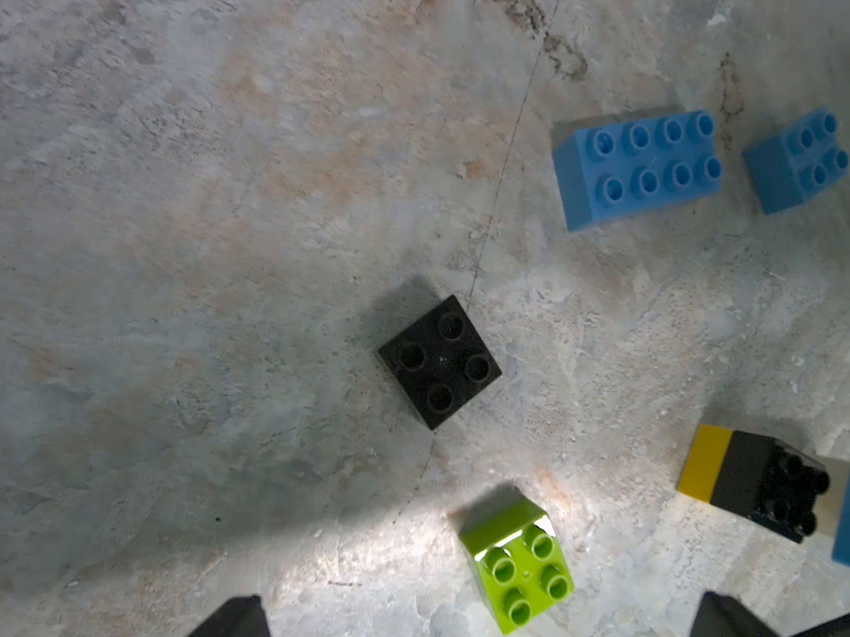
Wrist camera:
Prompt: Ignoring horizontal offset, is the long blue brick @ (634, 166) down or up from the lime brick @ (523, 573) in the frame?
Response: up

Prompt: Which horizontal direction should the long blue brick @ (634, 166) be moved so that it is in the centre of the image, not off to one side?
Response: left

